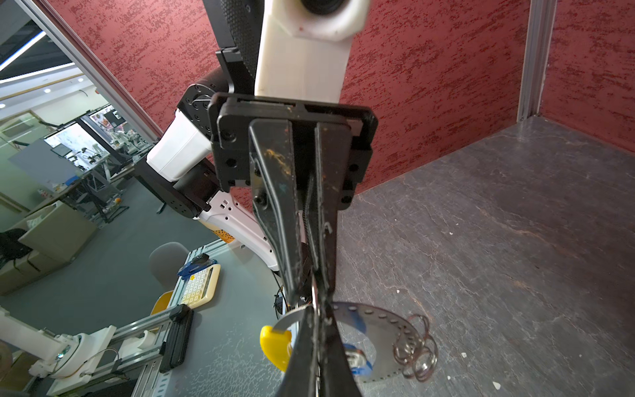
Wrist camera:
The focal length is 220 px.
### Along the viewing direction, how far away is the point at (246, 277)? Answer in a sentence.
The camera is 710 mm from the point at (246, 277).

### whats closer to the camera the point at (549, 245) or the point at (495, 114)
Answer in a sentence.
The point at (549, 245) is the nearer one.

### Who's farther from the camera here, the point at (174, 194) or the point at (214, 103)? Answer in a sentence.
I'd go with the point at (174, 194).

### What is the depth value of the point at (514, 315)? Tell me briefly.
About 381 mm from the camera.

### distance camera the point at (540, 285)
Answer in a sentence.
The camera is 394 mm from the point at (540, 285).

